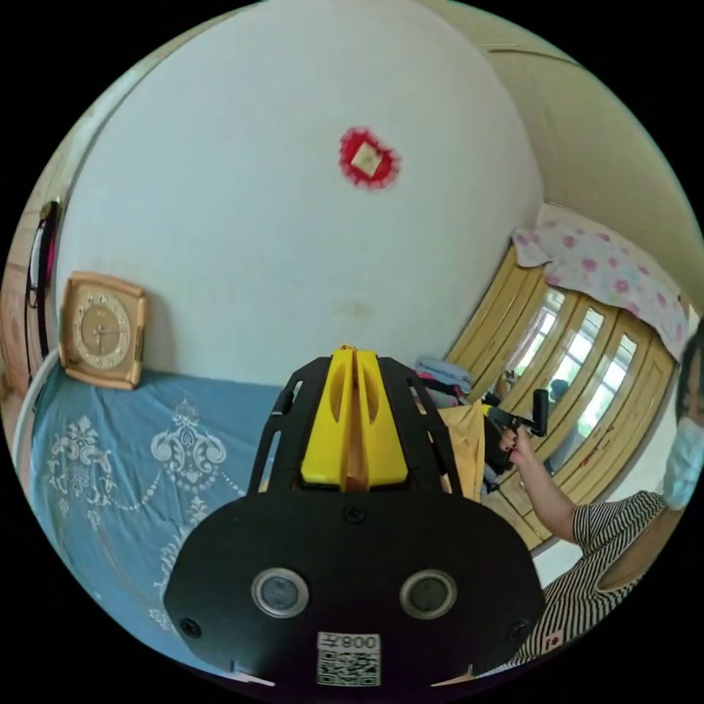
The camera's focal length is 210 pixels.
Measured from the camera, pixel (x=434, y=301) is 143.5 centimetres away.
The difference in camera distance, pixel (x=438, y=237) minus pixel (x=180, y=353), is 34.9 centimetres.
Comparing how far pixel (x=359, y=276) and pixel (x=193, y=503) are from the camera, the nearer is pixel (x=193, y=503).
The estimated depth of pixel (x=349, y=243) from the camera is 91.2 centimetres.
